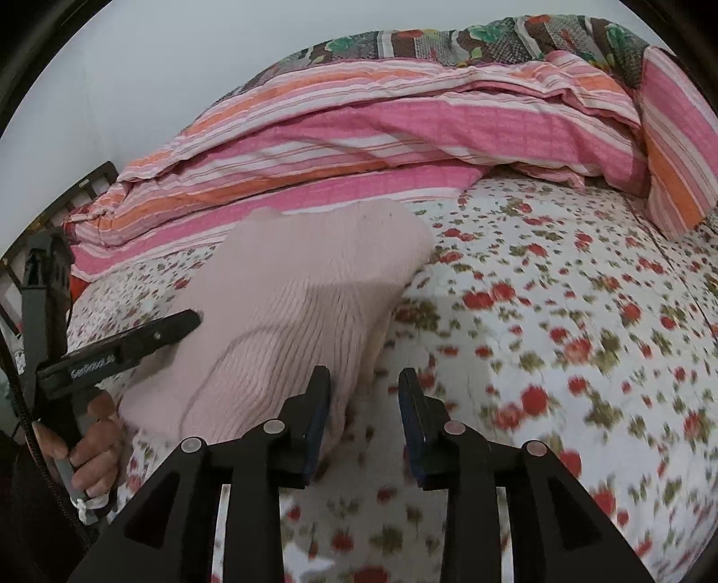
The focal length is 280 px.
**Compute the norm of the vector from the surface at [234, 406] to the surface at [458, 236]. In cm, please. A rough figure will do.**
About 24 cm.

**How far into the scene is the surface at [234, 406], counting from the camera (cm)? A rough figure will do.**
About 12 cm.

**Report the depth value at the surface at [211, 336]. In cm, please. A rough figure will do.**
About 16 cm.

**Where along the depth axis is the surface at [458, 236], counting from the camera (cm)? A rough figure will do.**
About 26 cm.

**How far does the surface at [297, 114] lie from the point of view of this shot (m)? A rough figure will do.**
About 0.32 m.

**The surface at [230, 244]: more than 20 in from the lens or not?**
No.

